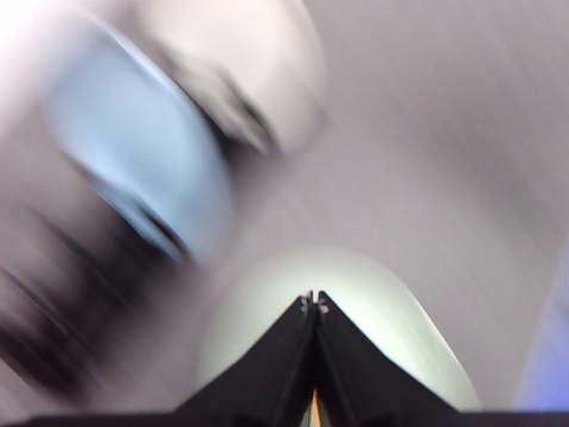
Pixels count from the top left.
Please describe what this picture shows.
The picture is a heavily blurred view of a black gripper in front of a pale green rounded object on a greyish surface, with light blue and cream rounded objects beside a dark, rack-like structure on the left.
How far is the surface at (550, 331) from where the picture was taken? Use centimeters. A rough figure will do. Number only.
45
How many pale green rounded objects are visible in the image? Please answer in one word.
One
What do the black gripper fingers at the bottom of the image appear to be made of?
Dark plastic or rubber
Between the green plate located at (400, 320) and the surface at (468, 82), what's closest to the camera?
green plate located at (400, 320)
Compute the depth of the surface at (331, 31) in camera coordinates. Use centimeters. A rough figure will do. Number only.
75
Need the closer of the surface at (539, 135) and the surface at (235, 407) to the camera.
surface at (235, 407)
